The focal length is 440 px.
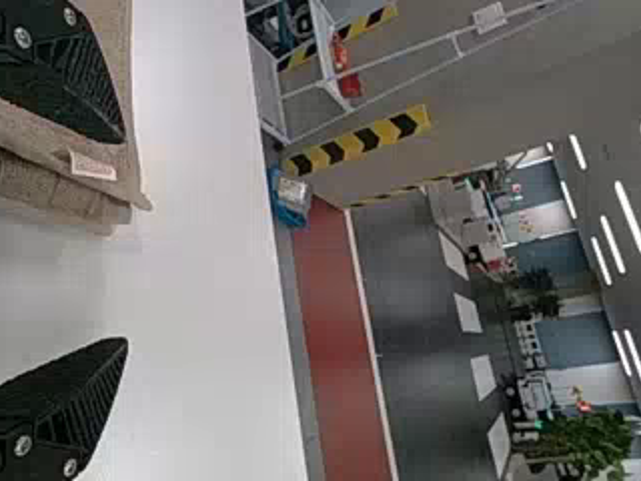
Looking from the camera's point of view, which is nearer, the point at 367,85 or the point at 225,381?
the point at 225,381

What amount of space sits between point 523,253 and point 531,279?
81.1cm

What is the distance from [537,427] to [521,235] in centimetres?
648.1

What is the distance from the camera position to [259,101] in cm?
216.6

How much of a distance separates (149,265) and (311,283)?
211.5 centimetres

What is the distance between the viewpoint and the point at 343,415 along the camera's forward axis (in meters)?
2.325

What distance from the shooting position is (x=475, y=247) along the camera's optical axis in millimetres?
8584

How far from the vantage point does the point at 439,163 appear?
2537 millimetres

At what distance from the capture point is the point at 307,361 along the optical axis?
7.017ft

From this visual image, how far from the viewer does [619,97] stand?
2148 millimetres

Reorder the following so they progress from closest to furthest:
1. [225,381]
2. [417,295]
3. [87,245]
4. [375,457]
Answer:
[87,245]
[225,381]
[375,457]
[417,295]

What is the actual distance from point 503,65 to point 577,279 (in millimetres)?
12989

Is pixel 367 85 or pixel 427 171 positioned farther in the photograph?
pixel 427 171

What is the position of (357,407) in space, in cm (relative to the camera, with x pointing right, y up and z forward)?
(20.7, -95.8, 250.6)

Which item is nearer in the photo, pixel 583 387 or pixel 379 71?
pixel 379 71

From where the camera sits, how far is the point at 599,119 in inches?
91.64

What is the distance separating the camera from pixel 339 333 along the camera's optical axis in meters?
2.568

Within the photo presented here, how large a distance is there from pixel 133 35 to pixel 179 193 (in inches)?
5.31

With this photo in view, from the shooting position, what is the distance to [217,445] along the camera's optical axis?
30.5 centimetres

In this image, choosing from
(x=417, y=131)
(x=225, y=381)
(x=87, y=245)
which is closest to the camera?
(x=87, y=245)

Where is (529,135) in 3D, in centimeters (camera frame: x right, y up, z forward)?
(110.9, 56.0, 237.6)

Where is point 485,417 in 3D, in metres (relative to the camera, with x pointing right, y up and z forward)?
(2.192, -2.367, 5.932)

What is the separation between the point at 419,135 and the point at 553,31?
67.5 centimetres
